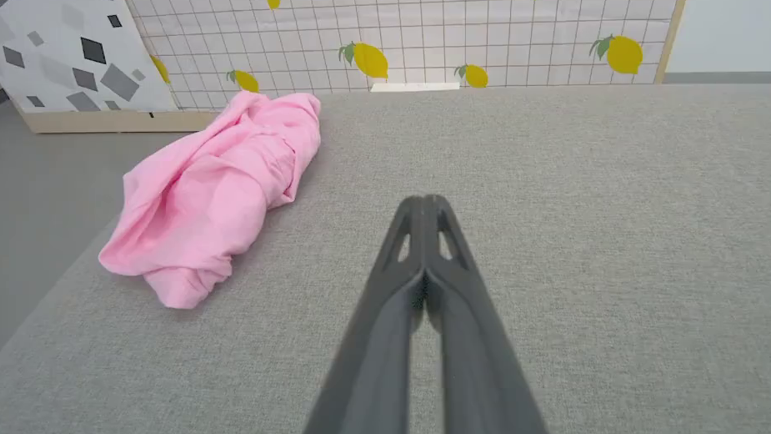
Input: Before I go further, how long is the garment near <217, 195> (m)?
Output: Approximately 0.204 metres
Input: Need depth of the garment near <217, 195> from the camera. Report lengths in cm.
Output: Approximately 27.7 centimetres
